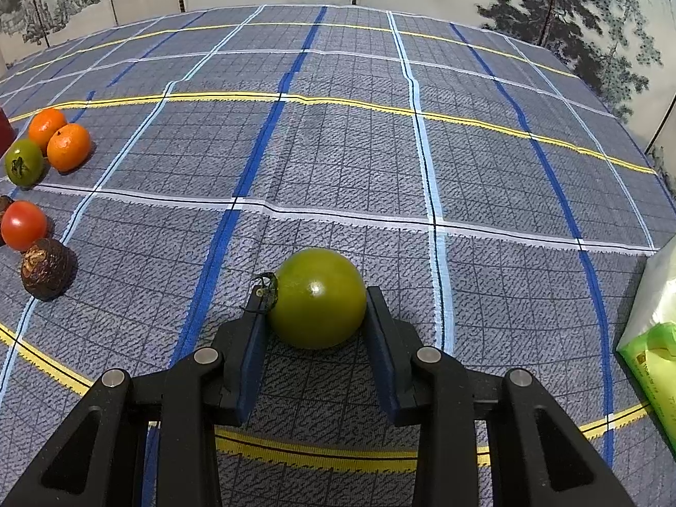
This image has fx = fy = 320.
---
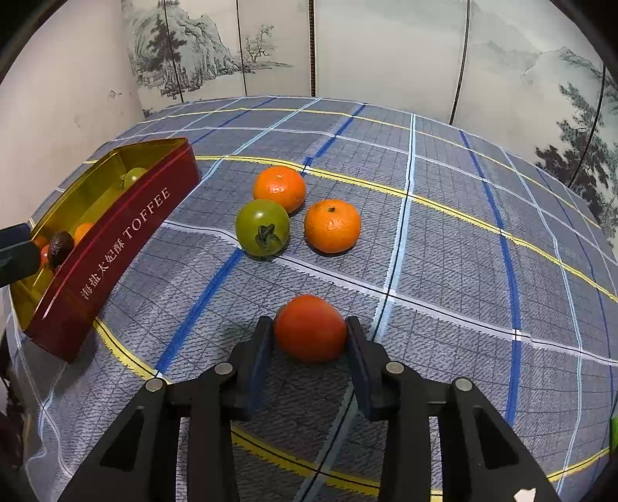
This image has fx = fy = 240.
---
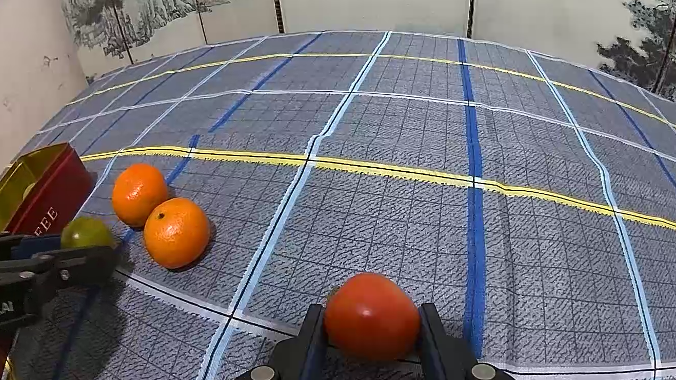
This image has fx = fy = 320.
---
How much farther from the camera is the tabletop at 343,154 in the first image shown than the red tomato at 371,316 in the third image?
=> 8.6 centimetres
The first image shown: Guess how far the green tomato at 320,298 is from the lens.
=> ~9.6 centimetres
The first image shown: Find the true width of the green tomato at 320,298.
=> ~3.0 centimetres
